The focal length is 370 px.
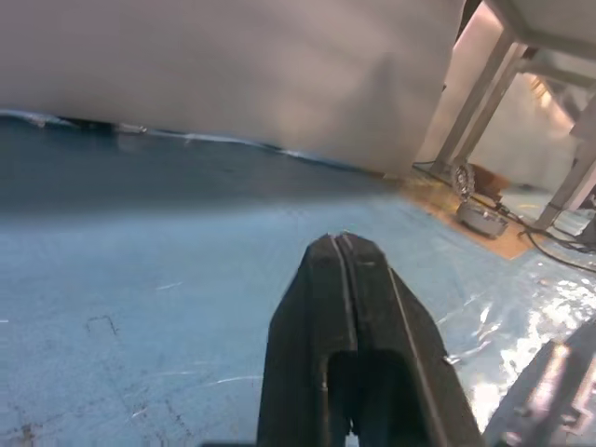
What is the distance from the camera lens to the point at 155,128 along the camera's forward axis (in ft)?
1.758

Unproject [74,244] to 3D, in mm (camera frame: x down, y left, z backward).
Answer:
(15, 170, -276)

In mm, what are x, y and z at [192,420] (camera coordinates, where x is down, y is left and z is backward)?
(97, 53, -180)

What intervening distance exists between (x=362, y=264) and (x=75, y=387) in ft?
0.560

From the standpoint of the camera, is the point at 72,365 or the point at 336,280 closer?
the point at 336,280

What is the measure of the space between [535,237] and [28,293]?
936 millimetres

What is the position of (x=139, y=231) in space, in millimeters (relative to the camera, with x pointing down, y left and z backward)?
(5, 140, -322)

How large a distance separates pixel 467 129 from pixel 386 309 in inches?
43.14

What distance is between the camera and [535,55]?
91.5 centimetres

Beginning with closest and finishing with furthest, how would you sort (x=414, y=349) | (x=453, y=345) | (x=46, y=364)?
(x=414, y=349) < (x=46, y=364) < (x=453, y=345)

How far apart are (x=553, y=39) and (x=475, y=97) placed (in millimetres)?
201

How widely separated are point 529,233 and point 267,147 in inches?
25.19

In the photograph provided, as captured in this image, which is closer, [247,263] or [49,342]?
[49,342]

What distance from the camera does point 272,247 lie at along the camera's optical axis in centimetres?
37.5

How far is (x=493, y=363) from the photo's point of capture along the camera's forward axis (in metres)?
0.316

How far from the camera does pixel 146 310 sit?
9.39 inches

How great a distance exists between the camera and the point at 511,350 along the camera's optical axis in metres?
0.346

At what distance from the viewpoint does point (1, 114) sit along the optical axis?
16.29 inches

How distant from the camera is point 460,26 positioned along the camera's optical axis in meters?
0.796

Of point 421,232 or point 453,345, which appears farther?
point 421,232

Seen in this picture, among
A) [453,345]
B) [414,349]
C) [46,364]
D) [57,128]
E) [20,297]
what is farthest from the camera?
[57,128]

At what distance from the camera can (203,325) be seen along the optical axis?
243mm

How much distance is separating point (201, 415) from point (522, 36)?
1.077m
